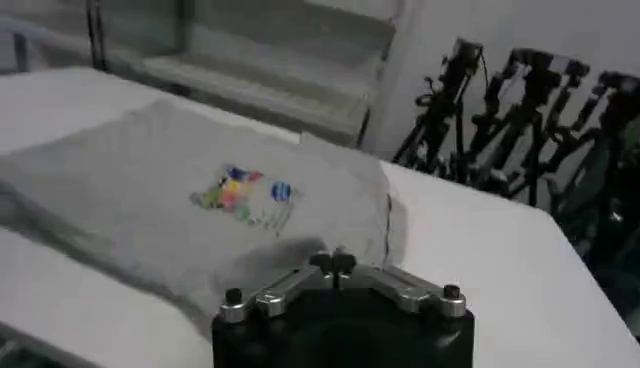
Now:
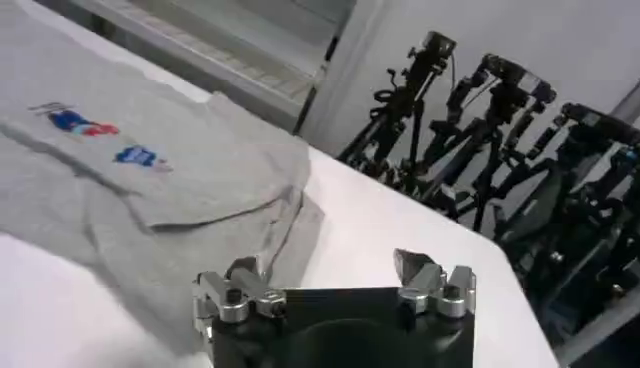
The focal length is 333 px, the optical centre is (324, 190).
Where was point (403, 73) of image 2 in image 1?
[440, 79]
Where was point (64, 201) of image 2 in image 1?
[262, 222]
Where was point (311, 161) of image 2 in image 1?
[384, 171]
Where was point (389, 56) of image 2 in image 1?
[424, 66]
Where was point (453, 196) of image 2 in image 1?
[504, 178]
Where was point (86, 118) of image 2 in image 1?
[244, 169]
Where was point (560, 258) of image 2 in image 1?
[620, 219]
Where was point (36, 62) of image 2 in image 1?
[198, 139]
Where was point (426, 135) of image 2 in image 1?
[469, 129]
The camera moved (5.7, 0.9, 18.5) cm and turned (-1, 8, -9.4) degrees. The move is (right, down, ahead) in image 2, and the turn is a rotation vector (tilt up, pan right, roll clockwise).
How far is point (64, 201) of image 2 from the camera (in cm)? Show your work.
Match in image 1: (262, 222)
Lens distortion: small
Corrected for the turn = (262, 222) rotated by (1, -8, 9.4) degrees = (208, 202)
Parallax in x = 208 - 64 = 144 px
Pixels from centre = 208 - 324 = -116 px
Depth = (focal length * move right - pixels from centre * move ahead) / parallax = (333 * 5.7 - (-116) * 18.5) / 144 = (1898.1 - (-2146)) / 144 = 4044.1 / 144 = 28.1 cm
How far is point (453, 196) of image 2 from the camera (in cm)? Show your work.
Match in image 1: (504, 178)
Lens distortion: small
Corrected for the turn = (504, 178) rotated by (1, -8, 9.4) degrees = (448, 197)
Parallax in x = 448 - 453 = -5 px, too small to triangulate
Estimated depth ≈ 116.0 cm
